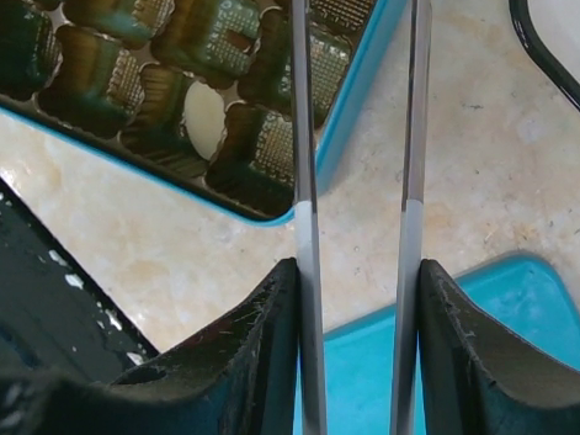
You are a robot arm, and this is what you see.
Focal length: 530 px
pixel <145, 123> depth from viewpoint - 0.27 m
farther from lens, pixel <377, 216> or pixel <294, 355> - pixel <377, 216>
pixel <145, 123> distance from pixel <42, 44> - 0.06 m
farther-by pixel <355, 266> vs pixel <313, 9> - 0.05 m
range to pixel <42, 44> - 0.27 m
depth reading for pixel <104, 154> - 0.25 m
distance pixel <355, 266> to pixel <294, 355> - 0.18 m
